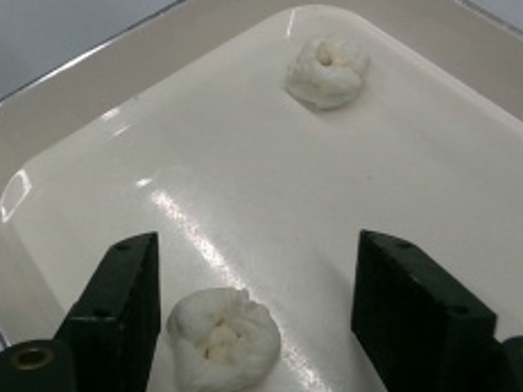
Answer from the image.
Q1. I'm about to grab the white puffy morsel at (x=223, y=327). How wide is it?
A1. 2 cm

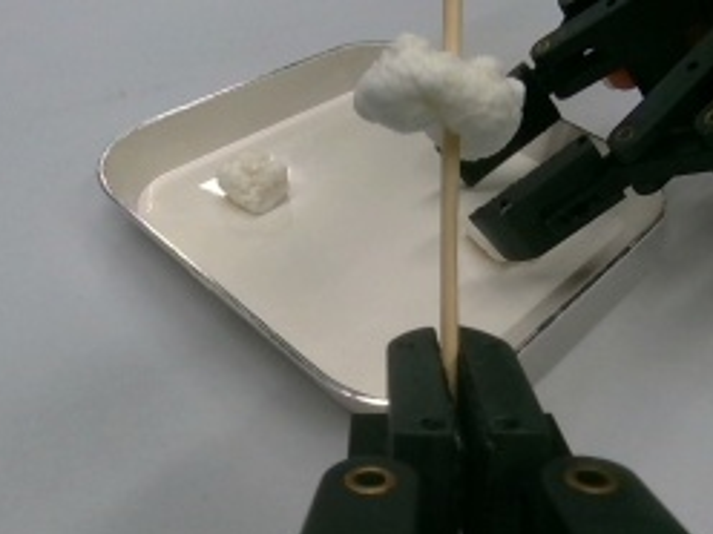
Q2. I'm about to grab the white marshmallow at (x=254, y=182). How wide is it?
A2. 2 cm

